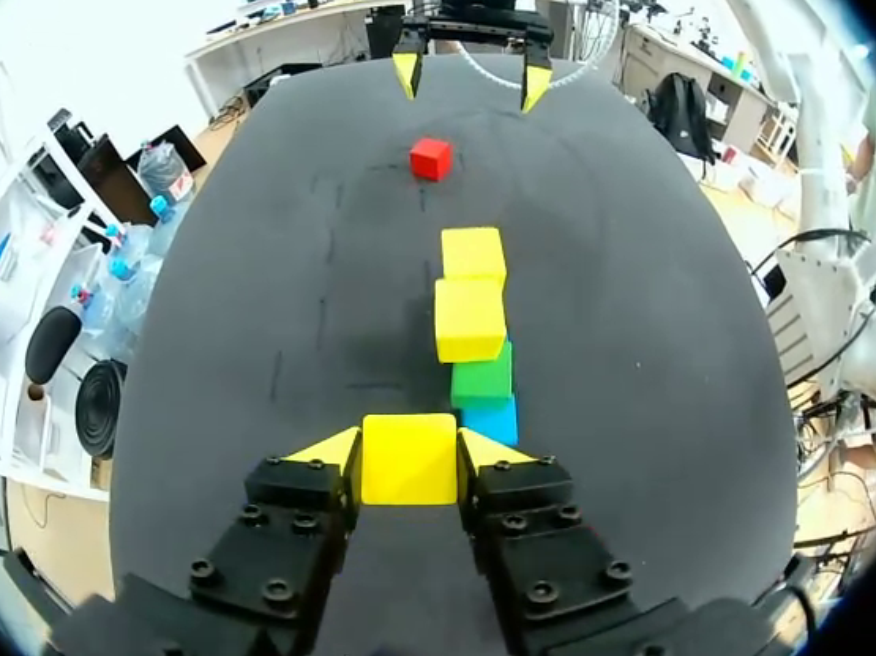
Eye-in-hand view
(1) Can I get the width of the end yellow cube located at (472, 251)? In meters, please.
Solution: 0.030 meters.
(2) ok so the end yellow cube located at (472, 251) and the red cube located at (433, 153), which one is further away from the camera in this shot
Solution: The red cube.
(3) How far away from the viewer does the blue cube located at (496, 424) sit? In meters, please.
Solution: 0.172 meters.
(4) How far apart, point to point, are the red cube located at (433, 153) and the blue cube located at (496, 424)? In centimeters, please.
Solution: 25.0 centimeters.
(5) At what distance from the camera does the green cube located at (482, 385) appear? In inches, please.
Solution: 6.2 inches.
